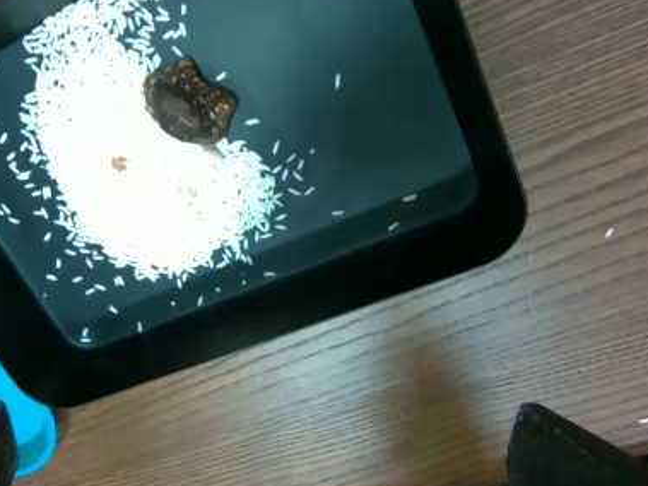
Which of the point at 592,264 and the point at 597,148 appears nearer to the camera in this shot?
the point at 597,148

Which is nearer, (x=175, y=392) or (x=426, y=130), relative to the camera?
(x=426, y=130)

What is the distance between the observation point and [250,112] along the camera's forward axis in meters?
0.26

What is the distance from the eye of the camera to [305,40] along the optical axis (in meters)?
0.25

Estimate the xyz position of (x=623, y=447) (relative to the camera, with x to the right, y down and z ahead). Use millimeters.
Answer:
(172, 118, 345)

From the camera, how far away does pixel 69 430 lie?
0.35 meters

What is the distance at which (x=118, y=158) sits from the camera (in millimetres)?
270

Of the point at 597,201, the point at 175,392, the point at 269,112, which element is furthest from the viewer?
the point at 175,392

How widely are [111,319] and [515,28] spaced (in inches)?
10.06

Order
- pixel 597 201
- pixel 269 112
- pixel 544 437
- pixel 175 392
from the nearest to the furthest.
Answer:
pixel 544 437, pixel 269 112, pixel 597 201, pixel 175 392

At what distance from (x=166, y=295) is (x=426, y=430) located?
17.4cm

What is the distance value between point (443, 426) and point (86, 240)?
0.23m

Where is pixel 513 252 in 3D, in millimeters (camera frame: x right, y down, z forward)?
(95, 5, 294)

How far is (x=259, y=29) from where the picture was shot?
9.69 inches

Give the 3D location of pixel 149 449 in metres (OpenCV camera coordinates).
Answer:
(-0.114, 0.135, 0.355)

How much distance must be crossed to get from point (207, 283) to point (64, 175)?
0.10 meters

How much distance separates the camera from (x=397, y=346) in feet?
1.04

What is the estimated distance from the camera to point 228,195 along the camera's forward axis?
27.9 cm

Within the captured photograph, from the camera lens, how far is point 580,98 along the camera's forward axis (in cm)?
26.2

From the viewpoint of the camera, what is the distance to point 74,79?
0.832 ft

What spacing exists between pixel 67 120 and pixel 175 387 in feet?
0.56

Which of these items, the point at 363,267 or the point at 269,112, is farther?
the point at 363,267

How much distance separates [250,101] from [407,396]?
0.626ft
